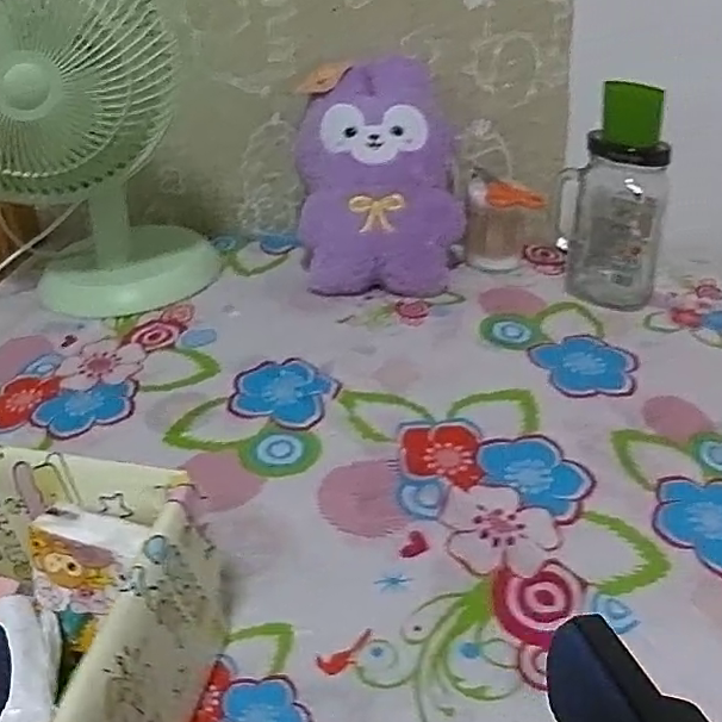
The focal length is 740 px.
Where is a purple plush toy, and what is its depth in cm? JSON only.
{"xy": [385, 216], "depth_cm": 57.2}
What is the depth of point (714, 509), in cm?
36.6
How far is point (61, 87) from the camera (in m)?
0.458
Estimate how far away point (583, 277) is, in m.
0.568
